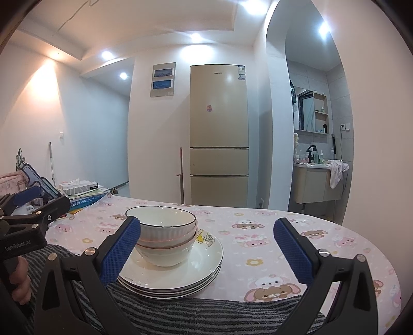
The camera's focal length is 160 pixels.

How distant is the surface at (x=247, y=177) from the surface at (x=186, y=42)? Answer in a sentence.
The 3D distance between the surface at (x=186, y=42) and the surface at (x=247, y=177) comes to 195 cm.

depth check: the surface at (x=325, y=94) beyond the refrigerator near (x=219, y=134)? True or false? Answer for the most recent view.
true

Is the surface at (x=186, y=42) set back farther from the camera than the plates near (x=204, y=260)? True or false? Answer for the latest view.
true

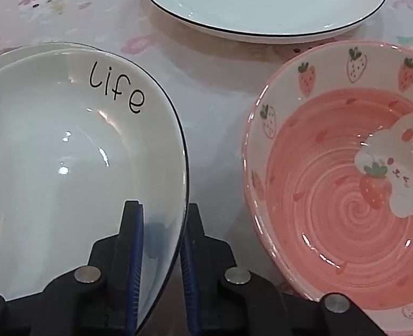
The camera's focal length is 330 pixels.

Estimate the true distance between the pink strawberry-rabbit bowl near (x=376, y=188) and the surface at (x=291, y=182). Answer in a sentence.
The actual distance between the pink strawberry-rabbit bowl near (x=376, y=188) and the surface at (x=291, y=182) is close to 5 cm.

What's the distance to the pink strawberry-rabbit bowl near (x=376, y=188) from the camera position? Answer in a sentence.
The estimated depth of the pink strawberry-rabbit bowl near (x=376, y=188) from the camera is 15 cm.

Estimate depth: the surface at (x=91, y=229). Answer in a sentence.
In this image, the depth of the surface at (x=91, y=229) is roughly 15 cm.

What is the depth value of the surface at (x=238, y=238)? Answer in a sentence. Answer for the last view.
The image puts the surface at (x=238, y=238) at a depth of 16 cm.

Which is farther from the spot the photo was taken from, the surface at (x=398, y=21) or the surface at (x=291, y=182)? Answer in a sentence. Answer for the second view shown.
From the camera's viewpoint, the farther of the surface at (x=398, y=21) and the surface at (x=291, y=182) is the surface at (x=398, y=21).

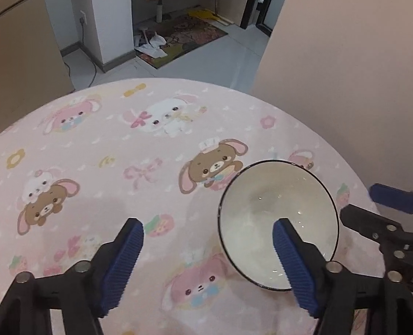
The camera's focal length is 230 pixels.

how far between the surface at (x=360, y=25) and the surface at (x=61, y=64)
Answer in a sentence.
A string stretched from the surface at (x=360, y=25) to the surface at (x=61, y=64) would measure 124 cm.

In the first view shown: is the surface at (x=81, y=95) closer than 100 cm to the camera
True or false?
false

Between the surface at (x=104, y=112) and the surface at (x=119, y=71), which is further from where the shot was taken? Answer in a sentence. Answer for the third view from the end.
Between the surface at (x=104, y=112) and the surface at (x=119, y=71), the one that lies farther from the camera is the surface at (x=104, y=112).

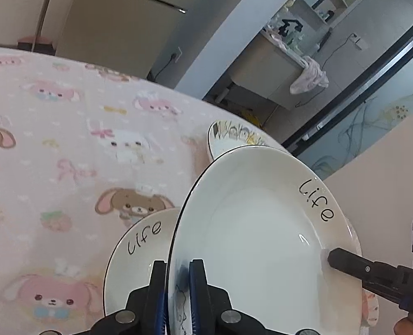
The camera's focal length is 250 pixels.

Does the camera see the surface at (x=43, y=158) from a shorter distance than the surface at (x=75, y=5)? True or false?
true

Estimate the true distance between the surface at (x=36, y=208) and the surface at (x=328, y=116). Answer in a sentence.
In the real scene, the surface at (x=36, y=208) and the surface at (x=328, y=116) are separated by 233 cm, point to point.

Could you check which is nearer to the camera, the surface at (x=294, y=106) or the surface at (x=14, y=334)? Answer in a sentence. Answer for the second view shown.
Between the surface at (x=294, y=106) and the surface at (x=14, y=334), the one more in the foreground is the surface at (x=14, y=334).

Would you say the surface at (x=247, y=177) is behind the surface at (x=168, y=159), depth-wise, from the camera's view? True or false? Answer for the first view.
false

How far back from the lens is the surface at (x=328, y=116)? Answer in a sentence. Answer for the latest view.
The distance from the camera to the surface at (x=328, y=116) comes out to 208 cm.

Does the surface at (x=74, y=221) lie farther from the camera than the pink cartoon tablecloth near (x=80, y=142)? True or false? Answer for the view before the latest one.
false

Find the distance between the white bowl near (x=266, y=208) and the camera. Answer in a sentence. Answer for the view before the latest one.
Along the camera's viewing axis, the white bowl near (x=266, y=208) is 23 cm out.

